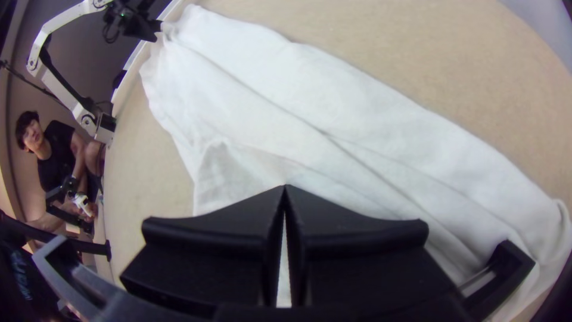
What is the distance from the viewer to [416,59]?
10.6cm

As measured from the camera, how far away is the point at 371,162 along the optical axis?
0.103 m

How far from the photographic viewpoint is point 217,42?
21.7 cm

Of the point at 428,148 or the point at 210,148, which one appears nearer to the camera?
the point at 428,148

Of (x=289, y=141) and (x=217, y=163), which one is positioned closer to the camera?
(x=289, y=141)

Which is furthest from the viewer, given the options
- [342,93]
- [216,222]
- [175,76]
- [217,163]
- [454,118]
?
[175,76]

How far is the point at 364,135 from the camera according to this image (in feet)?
0.363

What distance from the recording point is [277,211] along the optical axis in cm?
6.8

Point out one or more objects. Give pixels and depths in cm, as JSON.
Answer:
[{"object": "t-shirt", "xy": [333, 119], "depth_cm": 12.1}]

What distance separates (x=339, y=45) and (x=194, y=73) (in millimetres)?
170

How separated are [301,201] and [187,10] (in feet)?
1.500

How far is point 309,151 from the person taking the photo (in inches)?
4.84

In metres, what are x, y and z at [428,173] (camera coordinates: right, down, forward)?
(0.074, 0.019, 0.086)

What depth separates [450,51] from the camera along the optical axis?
9.3 centimetres

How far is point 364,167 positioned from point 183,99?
20.5 cm

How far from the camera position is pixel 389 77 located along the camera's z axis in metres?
0.113

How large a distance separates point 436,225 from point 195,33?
0.350m

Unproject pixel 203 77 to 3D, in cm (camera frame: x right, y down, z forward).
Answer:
(-9.2, -6.6, 20.7)
